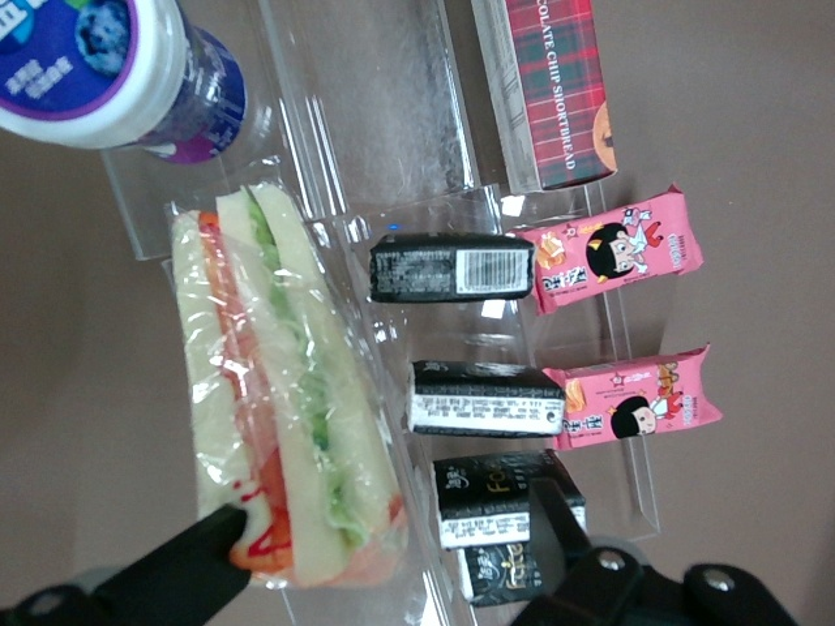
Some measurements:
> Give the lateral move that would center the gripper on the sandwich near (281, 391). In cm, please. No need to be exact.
left by 3 cm
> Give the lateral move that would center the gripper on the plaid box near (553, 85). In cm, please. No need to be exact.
right by 7 cm
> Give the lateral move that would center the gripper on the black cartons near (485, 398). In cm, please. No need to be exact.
right by 4 cm
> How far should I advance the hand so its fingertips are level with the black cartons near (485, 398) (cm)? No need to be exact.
about 8 cm
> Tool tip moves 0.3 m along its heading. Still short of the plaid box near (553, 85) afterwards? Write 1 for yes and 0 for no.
0
